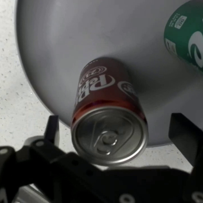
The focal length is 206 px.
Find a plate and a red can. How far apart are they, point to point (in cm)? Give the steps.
Plate: pixel (60, 34), depth ≈ 21.6 cm
Red can: pixel (106, 87), depth ≈ 15.3 cm
Difference in the image plane ≈ 7.2 cm
Depth difference = 21.6 − 15.3 = 6.3 cm
Total distance = √(difference in the image plane² + depth difference²) = √(7.2² + 6.3²) = 9.6 cm
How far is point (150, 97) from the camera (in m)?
0.242
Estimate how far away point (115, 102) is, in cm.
13.6
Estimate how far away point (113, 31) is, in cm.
21.3
